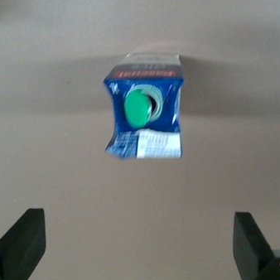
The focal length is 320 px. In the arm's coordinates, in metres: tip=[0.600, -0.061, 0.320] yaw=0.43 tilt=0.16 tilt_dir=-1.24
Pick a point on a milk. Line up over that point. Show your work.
Milk: pixel (146, 107)
Spot straight below the gripper: (150, 143)
Offset right in the picture ≈ -0.003 m
Offset up in the picture ≈ 0.035 m
Picture right, in the arm's axes = (cos(yaw), sin(yaw)) = (cos(0.43), sin(0.43)) = (0.909, 0.417)
Picture up, in the arm's axes = (-sin(yaw), cos(yaw)) = (-0.417, 0.909)
Move = offset right × picture right + offset up × picture up = -0.003 × (0.909, 0.417) + 0.035 × (-0.417, 0.909) = (-0.017, 0.031) m
Goal = tip + move = (0.600, -0.061) + (-0.017, 0.031) = (0.583, -0.030) m
Length of the move = √((-0.017)² + 0.031²) = 0.035 m
Lined up to begin with (within 0.02 m)? 0.035 ≥ 0.02, so no
